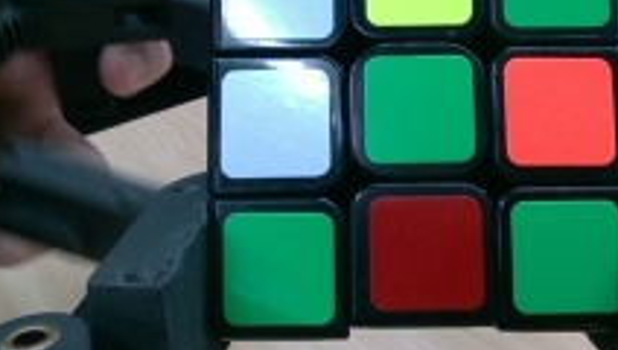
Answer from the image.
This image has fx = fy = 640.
In this photo, of point (53, 45) and point (532, 4), the one closer to the camera is point (532, 4).
In this photo, of point (24, 80) and point (491, 103), the one closer to the camera is point (491, 103).
From the lens, the cube at pixel (418, 129) is about 3.3 in away.
Measured from the camera, point (374, 167) is 3.3 in away.
The camera is separated from point (406, 48) by 3.3 in.
